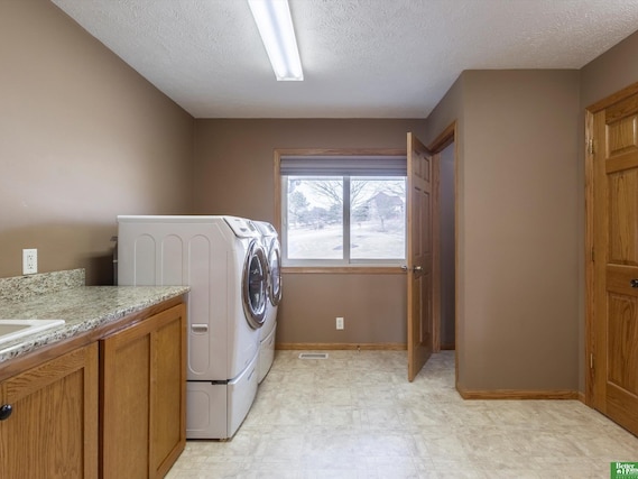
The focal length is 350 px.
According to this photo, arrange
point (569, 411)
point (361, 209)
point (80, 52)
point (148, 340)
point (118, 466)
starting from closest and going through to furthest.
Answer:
point (118, 466) < point (148, 340) < point (80, 52) < point (569, 411) < point (361, 209)

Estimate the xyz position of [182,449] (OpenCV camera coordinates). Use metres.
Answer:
(-0.74, 1.14, 1.89)

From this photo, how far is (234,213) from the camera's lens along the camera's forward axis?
142 inches

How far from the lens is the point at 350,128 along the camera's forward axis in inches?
142

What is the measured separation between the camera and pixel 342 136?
3.60 meters

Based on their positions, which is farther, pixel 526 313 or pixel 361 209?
pixel 361 209

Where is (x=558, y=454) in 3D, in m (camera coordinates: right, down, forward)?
(1.29, 1.16, 1.89)

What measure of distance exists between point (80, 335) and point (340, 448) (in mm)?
1480

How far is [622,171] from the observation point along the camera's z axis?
2.16 metres

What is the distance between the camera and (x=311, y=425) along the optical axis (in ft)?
7.13

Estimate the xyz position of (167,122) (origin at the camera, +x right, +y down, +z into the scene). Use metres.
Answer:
(-1.32, -1.02, 3.04)

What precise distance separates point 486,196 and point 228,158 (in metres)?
2.46

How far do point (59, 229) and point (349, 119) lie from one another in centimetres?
270

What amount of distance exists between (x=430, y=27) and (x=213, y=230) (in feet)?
5.56

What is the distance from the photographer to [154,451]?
1.57 meters

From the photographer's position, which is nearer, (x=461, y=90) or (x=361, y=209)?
(x=461, y=90)

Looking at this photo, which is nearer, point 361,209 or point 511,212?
point 511,212

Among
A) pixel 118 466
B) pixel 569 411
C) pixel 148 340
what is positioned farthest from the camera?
pixel 569 411

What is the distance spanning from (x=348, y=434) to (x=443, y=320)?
6.54 feet

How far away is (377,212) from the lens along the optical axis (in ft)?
12.4

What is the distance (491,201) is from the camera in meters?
2.55

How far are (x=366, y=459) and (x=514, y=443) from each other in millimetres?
870

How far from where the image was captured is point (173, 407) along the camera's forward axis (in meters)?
1.77
